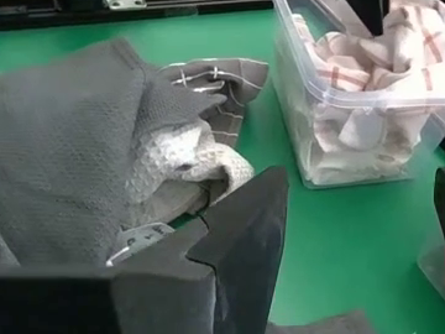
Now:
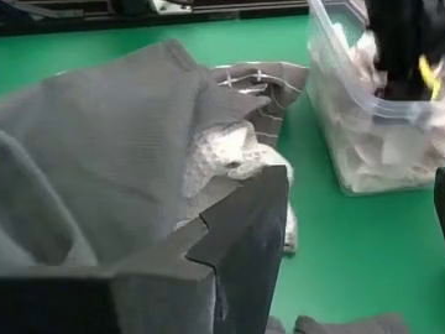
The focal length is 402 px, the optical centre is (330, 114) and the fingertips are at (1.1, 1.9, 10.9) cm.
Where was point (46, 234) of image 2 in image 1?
out of view
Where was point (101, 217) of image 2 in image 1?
[33, 230]
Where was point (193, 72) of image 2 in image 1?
[138, 71]
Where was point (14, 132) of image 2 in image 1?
out of view
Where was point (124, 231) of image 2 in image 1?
[57, 245]
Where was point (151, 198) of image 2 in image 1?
[88, 207]
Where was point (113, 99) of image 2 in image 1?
[49, 103]
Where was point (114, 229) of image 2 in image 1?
[46, 243]
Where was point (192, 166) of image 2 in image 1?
[140, 170]
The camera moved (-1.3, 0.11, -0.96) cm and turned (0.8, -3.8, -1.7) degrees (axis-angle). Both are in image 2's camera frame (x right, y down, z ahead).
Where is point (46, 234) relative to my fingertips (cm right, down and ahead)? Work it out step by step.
Same point in image 1: out of view, so can't triangulate
Depth by eye ≈ 21.9 cm
Right of the camera ≈ -15.7 cm
Down from the camera ≈ 6.6 cm
Offset = (right, down, depth) - fingertips = (-15.7, 6.6, 21.9) - (1.1, 1.9, 10.9) = (-16.8, 4.7, 11.0) cm
If I closed now, would that point be between the fingertips? no
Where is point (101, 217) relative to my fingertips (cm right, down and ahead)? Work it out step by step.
Same point in image 1: (33, 230)
Lens distortion: small
Corrected for the turn = (33, 230) rotated by (-0.8, 3.8, 1.7) degrees = (68, 223)
Disparity in x = 68 - 101 = -33 px
Pixels from centre = 68 - 330 = -262 px
Depth = (focal length × move right - pixels from centre × move ahead) / disparity = (402 × (-1.3) - (-262) × (-0.96)) / (-33) = (-522.6 - 251.52) / (-33) = -774.12 / (-33) = 23.5 cm
Right of the camera = (x - centre x) × depth / focal length = (101 - 330) × 23.5 / 402 = -13.4 cm
Down from the camera = (y - centre y) × depth / focal length = (217 - 114) × 23.5 / 402 = 6.0 cm
Offset = (right, down, depth) - fingertips = (-13.4, 6.0, 23.5) - (1.1, 1.9, 10.9) = (-14.5, 4.1, 12.6) cm
If I closed now, would that point be between the fingertips? no
